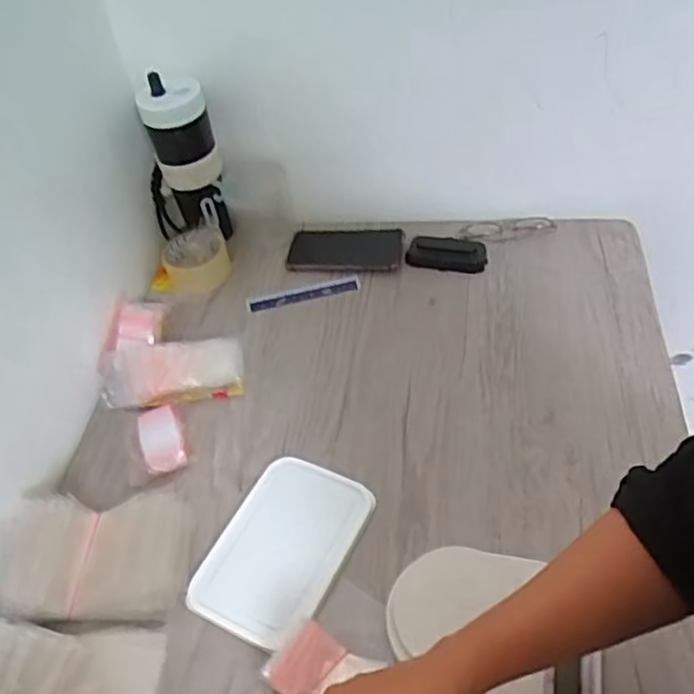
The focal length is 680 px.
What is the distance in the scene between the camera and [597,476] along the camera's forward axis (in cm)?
69.5

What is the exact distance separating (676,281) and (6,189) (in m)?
1.046

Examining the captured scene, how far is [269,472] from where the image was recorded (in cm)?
72.5

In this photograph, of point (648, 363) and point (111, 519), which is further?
point (648, 363)

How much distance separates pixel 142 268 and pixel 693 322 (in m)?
0.937

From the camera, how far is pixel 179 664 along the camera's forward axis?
601mm

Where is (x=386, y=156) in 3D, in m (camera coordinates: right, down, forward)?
(0.051, -0.247, 0.876)

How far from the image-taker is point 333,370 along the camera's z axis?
82.0 cm

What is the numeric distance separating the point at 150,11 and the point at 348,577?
64.8 cm

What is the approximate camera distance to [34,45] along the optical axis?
2.801ft

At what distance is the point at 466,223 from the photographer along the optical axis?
960 millimetres

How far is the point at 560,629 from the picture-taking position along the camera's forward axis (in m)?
0.444

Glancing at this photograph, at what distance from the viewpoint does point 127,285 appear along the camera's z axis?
1.157 meters

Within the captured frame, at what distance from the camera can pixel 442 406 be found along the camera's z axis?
77.2cm

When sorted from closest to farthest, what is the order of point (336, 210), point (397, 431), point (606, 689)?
1. point (606, 689)
2. point (397, 431)
3. point (336, 210)

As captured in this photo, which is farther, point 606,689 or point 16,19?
point 16,19

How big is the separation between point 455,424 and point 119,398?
38.5cm

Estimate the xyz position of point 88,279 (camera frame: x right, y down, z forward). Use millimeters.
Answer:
(-431, -112, 1132)

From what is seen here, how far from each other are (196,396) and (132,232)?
0.423m

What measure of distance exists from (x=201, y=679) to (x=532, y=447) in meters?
0.399

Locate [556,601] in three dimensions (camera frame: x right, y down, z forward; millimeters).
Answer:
(140, 170, 449)

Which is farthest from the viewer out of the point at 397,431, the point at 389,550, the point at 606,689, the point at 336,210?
the point at 336,210

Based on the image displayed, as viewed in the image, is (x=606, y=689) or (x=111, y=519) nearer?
(x=606, y=689)
